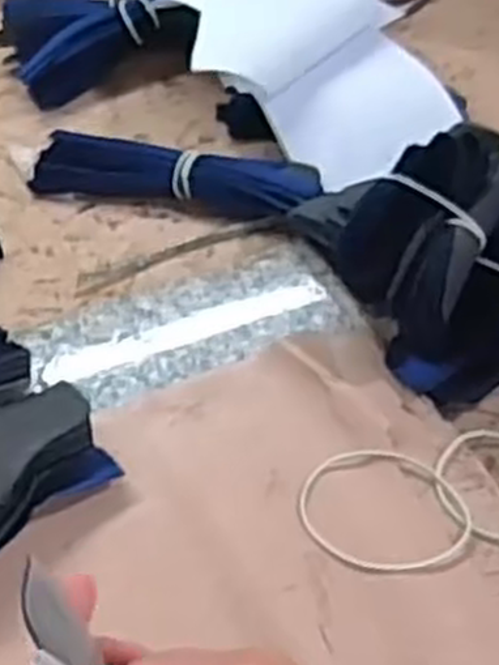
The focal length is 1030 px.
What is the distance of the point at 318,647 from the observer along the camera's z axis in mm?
467

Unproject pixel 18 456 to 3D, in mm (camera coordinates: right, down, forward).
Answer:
(-113, 60, 500)

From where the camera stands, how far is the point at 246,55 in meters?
0.719

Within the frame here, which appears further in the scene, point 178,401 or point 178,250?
point 178,250

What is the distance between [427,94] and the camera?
2.424ft

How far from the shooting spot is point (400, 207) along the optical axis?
57.4cm

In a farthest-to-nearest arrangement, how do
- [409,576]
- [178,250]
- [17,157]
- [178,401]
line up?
[17,157] → [178,250] → [178,401] → [409,576]

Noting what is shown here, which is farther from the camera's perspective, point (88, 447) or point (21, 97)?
point (21, 97)

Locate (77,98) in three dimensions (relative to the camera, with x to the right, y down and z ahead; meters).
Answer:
(-0.135, -0.184, 0.787)

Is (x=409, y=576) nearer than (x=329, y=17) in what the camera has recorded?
Yes

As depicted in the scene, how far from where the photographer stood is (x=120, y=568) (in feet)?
1.612

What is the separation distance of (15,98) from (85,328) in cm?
27.8

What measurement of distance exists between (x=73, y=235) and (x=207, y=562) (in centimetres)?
27.3

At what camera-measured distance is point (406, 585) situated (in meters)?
0.484

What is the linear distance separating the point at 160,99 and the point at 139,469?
0.359 meters

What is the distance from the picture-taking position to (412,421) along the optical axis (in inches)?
21.36

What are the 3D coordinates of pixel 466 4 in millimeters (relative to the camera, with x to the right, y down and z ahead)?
(180, -273, 853)

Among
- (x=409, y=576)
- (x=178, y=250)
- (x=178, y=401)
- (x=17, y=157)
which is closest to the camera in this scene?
(x=409, y=576)

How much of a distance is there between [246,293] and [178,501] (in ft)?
0.484

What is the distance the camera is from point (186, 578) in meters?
0.489

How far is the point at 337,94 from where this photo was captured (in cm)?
72.8

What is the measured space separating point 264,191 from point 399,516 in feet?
0.805

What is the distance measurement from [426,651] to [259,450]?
0.125 m
